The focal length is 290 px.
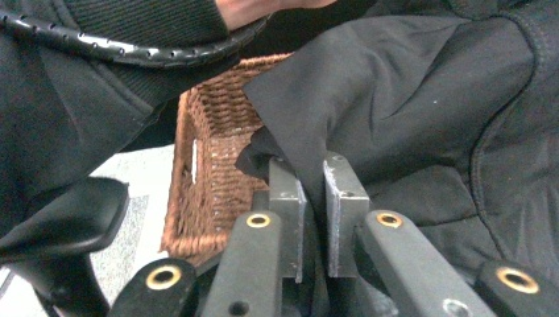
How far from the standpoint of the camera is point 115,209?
0.990 ft

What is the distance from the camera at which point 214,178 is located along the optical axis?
1.256 feet

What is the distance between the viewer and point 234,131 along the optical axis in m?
0.443

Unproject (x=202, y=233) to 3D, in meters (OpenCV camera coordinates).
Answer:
(-0.072, 0.070, 0.268)

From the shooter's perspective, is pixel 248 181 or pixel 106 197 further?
pixel 248 181

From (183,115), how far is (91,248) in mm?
155

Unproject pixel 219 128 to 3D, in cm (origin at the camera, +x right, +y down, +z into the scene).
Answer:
(-9.1, -4.5, 43.9)

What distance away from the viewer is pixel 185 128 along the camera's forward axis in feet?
0.939

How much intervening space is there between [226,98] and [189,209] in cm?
21.0

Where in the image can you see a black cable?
(132, 50)

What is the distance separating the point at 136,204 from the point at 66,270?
1.014 metres

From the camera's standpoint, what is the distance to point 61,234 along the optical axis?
271mm

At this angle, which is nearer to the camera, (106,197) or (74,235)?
(74,235)

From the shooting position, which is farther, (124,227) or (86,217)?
(124,227)

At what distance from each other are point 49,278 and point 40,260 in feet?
0.123

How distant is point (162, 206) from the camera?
1233 millimetres

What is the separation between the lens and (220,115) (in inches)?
16.70

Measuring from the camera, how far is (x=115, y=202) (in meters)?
0.308
